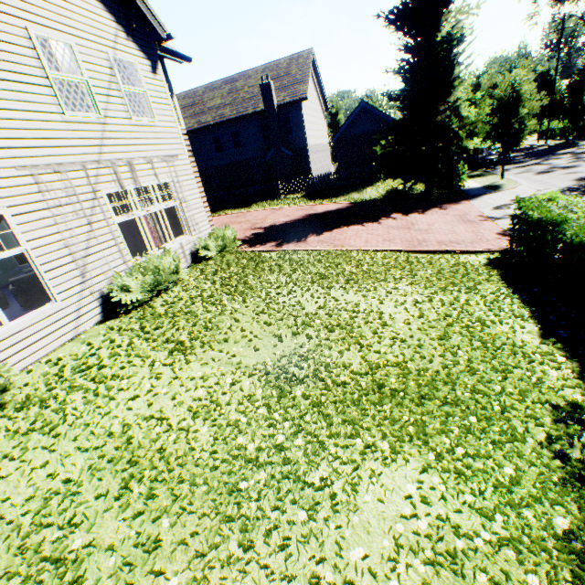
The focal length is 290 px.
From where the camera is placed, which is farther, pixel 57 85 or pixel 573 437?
pixel 57 85

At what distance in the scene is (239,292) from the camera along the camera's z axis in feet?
25.4

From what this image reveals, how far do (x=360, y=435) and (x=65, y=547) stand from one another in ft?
11.3

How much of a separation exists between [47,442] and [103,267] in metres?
4.42

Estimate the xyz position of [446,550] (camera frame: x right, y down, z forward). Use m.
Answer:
(1.46, 2.44, 2.77)

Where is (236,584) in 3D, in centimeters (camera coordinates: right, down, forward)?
(-52, 272, 273)

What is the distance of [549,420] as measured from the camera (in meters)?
3.99

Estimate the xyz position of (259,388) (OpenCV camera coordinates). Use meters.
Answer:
(-0.55, 1.58, 4.78)

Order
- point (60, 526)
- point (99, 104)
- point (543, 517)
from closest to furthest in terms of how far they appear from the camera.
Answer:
point (543, 517)
point (60, 526)
point (99, 104)

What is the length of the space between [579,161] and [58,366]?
32.0 m

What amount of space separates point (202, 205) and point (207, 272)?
398 centimetres

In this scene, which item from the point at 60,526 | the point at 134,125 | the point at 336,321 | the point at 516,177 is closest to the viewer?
the point at 60,526

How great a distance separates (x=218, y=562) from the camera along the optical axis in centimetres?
288

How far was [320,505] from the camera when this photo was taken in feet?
10.7

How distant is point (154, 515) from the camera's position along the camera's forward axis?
10.5ft

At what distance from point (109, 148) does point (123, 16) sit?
402 centimetres

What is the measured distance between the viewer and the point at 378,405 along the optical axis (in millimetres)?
4324

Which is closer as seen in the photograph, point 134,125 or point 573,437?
point 573,437

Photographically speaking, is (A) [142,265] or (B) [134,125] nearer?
(A) [142,265]

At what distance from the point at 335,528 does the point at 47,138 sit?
863 cm

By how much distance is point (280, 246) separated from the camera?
12.3 meters

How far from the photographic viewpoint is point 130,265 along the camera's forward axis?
798cm

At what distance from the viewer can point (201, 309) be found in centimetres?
694
